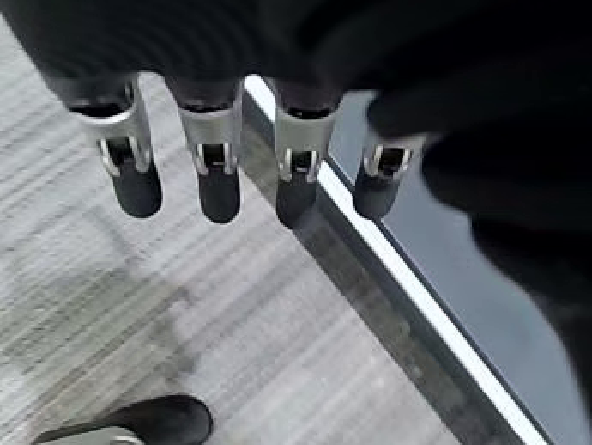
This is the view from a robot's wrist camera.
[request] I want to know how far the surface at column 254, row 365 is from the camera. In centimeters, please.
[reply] 59.7 cm
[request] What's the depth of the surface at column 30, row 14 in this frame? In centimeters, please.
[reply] 8.6 cm
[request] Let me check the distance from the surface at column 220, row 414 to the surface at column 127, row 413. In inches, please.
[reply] 4.4 in
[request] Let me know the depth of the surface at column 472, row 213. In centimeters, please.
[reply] 8.0 cm
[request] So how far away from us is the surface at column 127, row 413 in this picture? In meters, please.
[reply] 0.508 m
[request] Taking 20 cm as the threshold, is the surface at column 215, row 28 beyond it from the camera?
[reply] No
